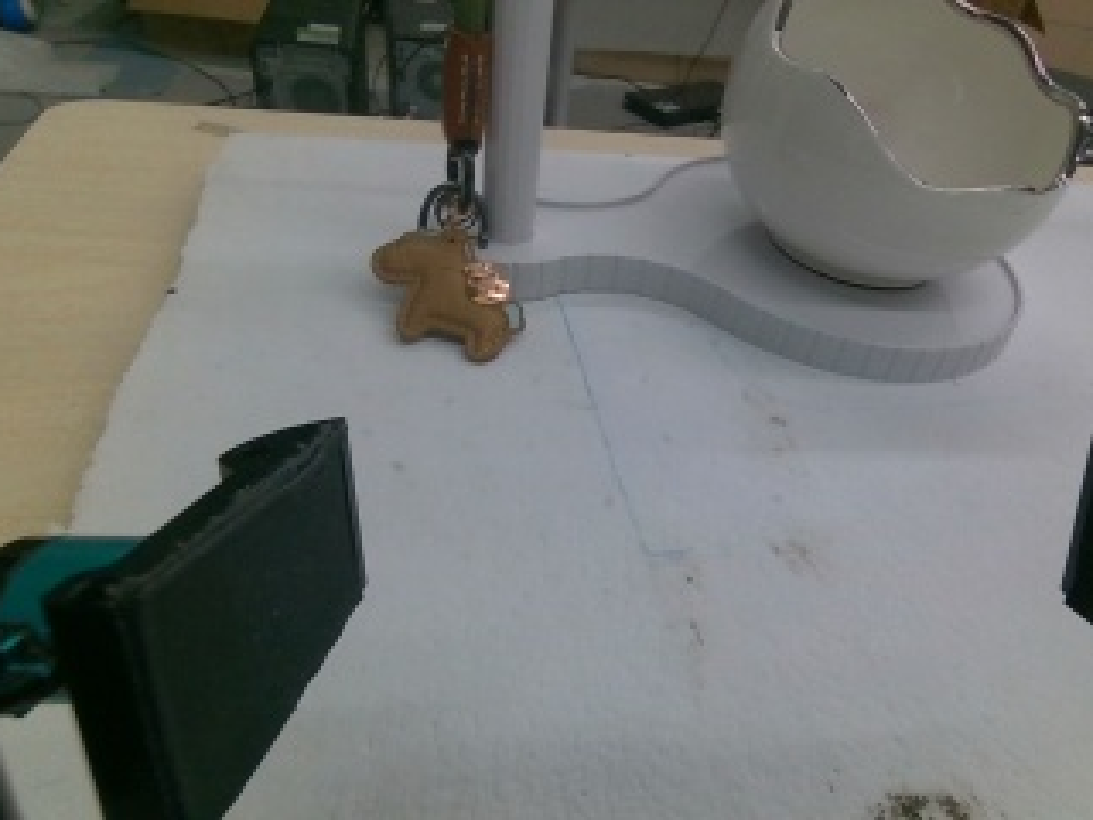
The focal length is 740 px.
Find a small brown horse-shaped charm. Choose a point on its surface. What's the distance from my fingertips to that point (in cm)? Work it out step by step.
Where the fingertips would meet: at (702, 458), depth ≈ 11.4 cm
Small brown horse-shaped charm: at (455, 298), depth ≈ 25.2 cm
Ahead = object depth − fingertip depth = 25.2 − 11.4 = 13.8 cm
Right of the fingertips ≈ -7.2 cm
Down from the fingertips ≈ -4.5 cm
Distance = √(ahead² + right² + down²) = √(13.8² + (-7.2)² + (-4.5)²) = 16.2 cm
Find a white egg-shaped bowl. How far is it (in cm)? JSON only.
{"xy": [903, 124], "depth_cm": 33.2}
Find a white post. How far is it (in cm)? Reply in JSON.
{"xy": [503, 162], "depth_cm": 26.2}
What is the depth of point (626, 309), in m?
0.284
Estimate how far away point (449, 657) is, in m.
0.167
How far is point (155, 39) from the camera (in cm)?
209.5
